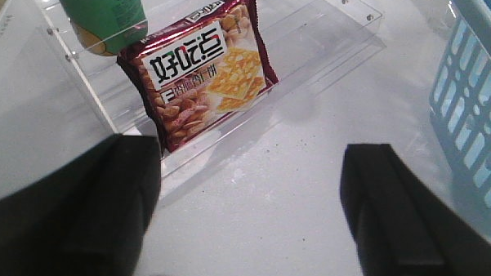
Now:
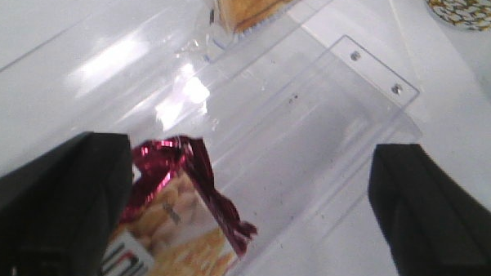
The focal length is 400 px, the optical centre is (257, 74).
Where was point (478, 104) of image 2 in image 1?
[425, 33]
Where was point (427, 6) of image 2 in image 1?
out of view
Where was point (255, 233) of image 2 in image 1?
[277, 83]
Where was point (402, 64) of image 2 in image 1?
[377, 11]
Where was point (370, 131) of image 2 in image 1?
[352, 44]
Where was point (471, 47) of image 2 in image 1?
[424, 4]
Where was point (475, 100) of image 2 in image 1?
[423, 31]
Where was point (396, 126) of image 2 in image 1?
[370, 42]
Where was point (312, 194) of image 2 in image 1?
[313, 72]
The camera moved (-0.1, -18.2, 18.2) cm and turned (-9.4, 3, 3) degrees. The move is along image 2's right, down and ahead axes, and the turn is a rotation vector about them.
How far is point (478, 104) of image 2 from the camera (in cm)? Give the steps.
Same point in image 1: (425, 33)
Lens distortion: small
Corrected for the turn = (425, 33) rotated by (9.4, -3, -3) degrees = (402, -42)
Disparity in y = -42 - 104 = -146 px
Pixels from centre = -42 - 74 = -116 px
Depth = (focal length * move down - pixels from centre * move ahead) / disparity = (400 * (-18.2) - (-116) * 18.2) / (-146) = (-7280 - (-2111.2)) / (-146) = -5168.8 / (-146) = 35.4 cm
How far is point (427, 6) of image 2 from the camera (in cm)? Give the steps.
Same point in image 1: out of view, so can't triangulate
Estimated depth ≈ 40.9 cm
